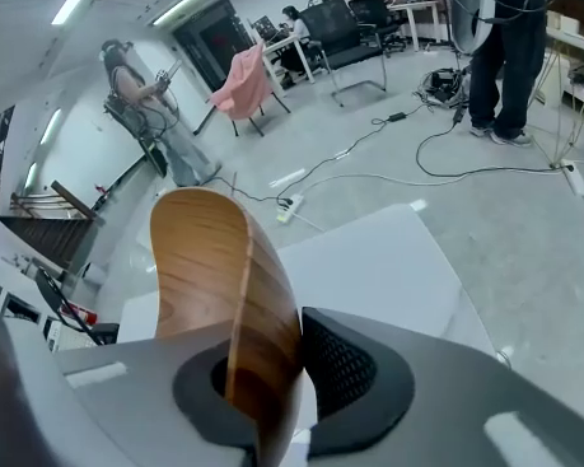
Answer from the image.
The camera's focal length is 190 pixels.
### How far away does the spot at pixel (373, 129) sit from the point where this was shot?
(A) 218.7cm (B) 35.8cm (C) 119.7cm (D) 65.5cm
C

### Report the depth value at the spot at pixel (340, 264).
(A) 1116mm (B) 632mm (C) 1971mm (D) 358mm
D

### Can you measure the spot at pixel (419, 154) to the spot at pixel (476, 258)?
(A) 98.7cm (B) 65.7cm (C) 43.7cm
B

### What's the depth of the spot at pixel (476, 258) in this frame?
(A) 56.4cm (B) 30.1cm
A

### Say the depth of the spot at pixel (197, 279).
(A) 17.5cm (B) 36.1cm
A

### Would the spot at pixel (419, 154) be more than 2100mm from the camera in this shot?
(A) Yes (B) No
B

